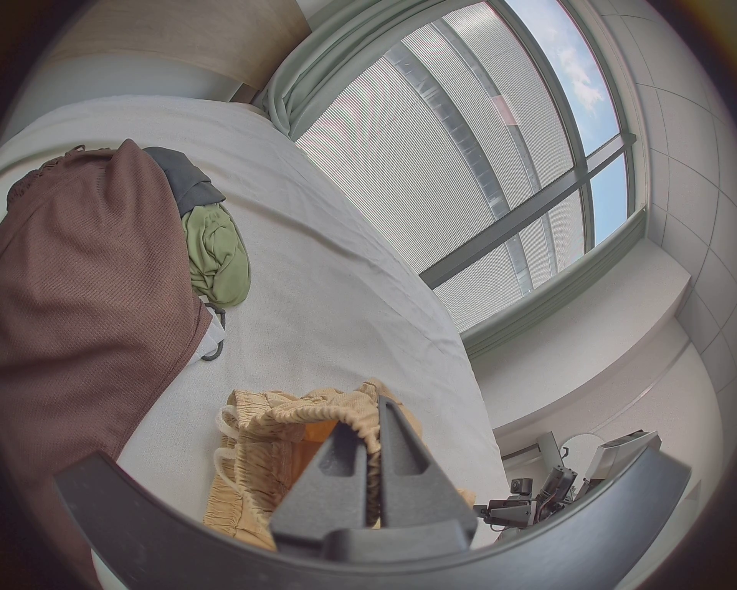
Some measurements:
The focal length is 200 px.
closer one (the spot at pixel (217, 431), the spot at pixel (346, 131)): the spot at pixel (217, 431)
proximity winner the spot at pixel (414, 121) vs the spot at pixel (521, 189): the spot at pixel (414, 121)
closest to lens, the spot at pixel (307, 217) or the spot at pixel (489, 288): the spot at pixel (307, 217)
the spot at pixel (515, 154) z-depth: 37.5 in
